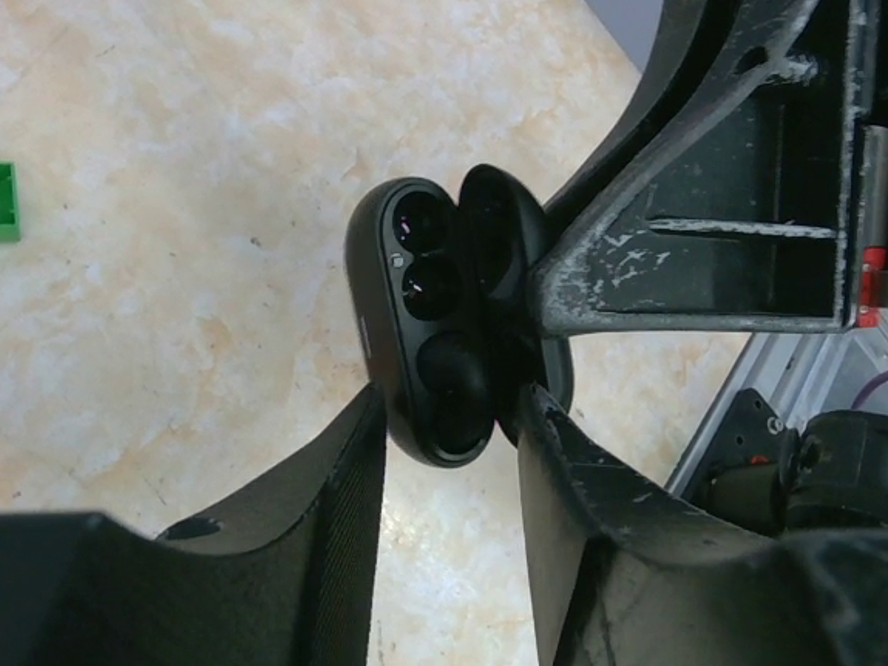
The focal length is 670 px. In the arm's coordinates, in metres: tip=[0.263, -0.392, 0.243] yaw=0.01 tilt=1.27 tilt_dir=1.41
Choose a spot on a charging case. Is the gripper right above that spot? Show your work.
Charging case: pixel (419, 317)
Going straight down, the gripper lands at: (454, 402)
Gap right in the picture ≈ -0.010 m
Gap up in the picture ≈ 0.018 m
Picture right, in the arm's axes = (cos(yaw), sin(yaw)) = (cos(0.01), sin(0.01)) = (1.000, 0.010)
Picture up, in the arm's axes = (-sin(yaw), cos(yaw)) = (-0.010, 1.000)
Move = gap right · picture right + gap up · picture up = -0.010 · (1.000, 0.010) + 0.018 · (-0.010, 1.000) = (-0.010, 0.018) m
Target = tip + move = (0.263, -0.392) + (-0.010, 0.018) = (0.253, -0.374) m
Length of the move = √((-0.010)² + 0.018²) = 0.021 m
Lined up (within 0.02 m)? 0.021 ≥ 0.02, so no
